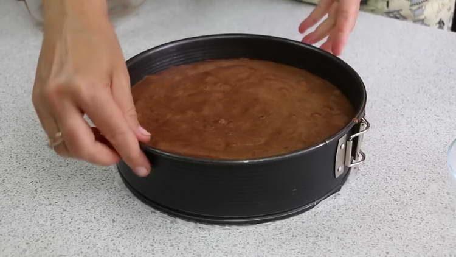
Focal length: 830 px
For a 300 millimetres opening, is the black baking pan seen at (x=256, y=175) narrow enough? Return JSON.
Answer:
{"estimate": true}
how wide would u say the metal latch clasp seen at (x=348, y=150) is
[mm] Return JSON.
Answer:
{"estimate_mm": 30}
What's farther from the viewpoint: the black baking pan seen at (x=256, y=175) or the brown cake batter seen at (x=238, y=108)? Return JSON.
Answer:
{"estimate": "brown cake batter"}
